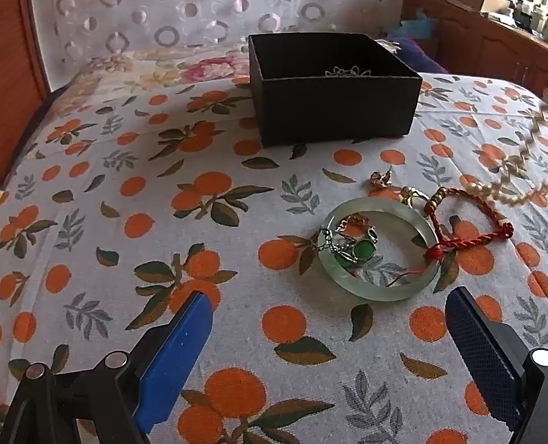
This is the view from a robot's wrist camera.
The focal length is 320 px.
Measure pixel column 123, row 371 to the bedspread at pixel column 174, row 216, straight line. Give it in millimeters. Just the number. 140
farther from camera: the cluttered wooden cabinet at pixel column 488, row 28 than the bedspread at pixel column 174, row 216? Yes.
In this picture, how far from the camera is the green pendant at pixel column 358, row 250? Give it in millimeters. Just the number. 175
Camera distance of the black box at pixel column 331, row 96? Give it in millimeters. Just the number. 217
How far is pixel column 274, row 80 from where the picture was taken? Give it in millimeters. Just the number. 203
Need depth of pixel column 197, row 394 from the camera. Give it in millimeters. Just the number. 129
